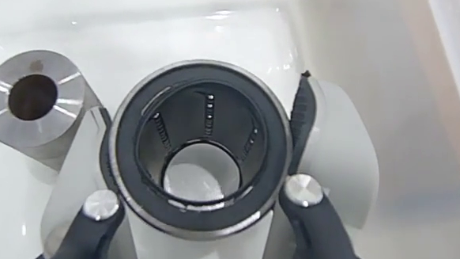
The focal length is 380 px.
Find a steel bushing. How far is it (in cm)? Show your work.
Pixel: (31, 106)
Endpoints: (9, 146), (63, 56)
Apparent span = √((63 − 9)² + (146 − 56)²) = 105 px
Physical span ≈ 3.7 cm
Distance = focal length × physical span ÷ apparent span = 380 × 3.7 ÷ 105 = 13.4 cm
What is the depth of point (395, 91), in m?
0.12
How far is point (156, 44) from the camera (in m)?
0.20
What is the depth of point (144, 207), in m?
0.10
